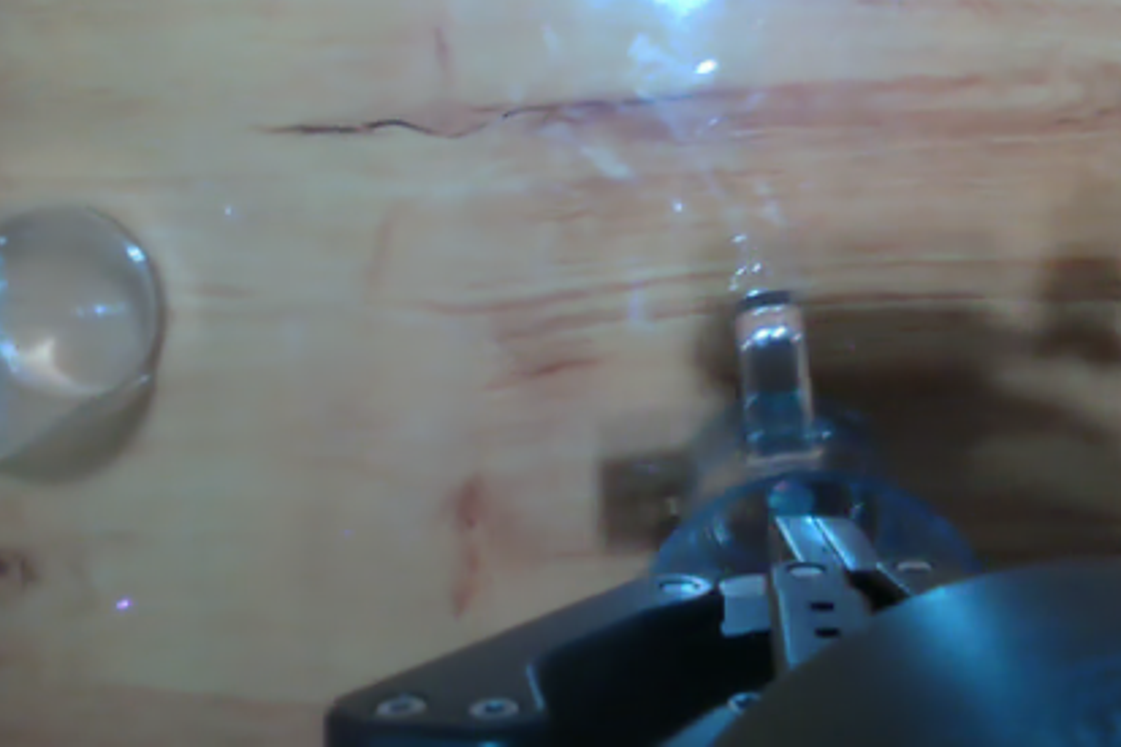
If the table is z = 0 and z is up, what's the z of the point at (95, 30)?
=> It's 0 millimeters up.
